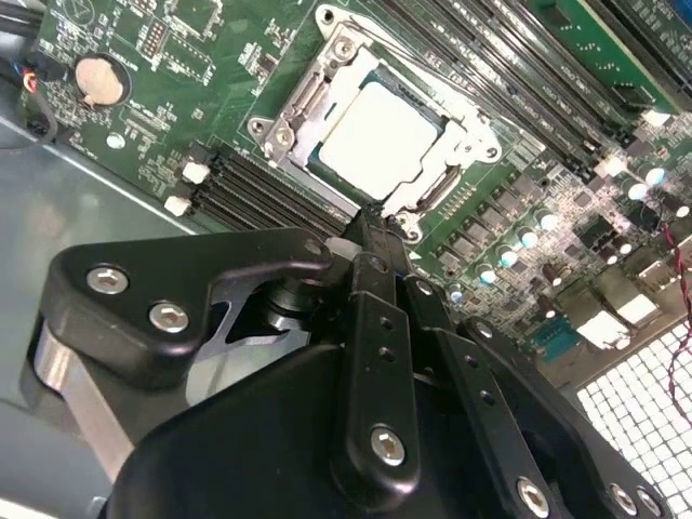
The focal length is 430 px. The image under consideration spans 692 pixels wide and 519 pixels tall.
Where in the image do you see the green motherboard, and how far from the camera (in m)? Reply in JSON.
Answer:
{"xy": [196, 65], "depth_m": 0.185}

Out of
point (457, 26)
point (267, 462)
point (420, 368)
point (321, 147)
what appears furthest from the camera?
point (321, 147)

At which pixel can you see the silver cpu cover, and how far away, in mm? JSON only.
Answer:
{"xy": [467, 140], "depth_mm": 192}

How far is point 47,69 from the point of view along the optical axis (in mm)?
178

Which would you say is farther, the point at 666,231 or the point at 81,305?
the point at 666,231

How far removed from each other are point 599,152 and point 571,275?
7.5 cm

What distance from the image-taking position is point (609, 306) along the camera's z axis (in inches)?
8.48

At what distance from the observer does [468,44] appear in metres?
0.17

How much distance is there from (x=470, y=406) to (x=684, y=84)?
0.18 meters

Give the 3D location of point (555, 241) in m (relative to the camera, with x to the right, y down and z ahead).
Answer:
(0.111, -0.008, 0.223)

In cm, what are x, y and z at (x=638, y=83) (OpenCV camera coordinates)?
(10.9, -6.4, 15.7)

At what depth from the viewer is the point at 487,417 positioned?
0.251 ft

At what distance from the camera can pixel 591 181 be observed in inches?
7.31

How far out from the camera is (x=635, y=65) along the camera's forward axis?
0.488ft

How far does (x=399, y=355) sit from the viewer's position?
0.08 meters

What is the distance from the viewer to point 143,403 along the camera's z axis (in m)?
0.07

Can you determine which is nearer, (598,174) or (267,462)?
(267,462)

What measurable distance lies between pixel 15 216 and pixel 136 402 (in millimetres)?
143

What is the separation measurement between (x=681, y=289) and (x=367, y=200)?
147 mm
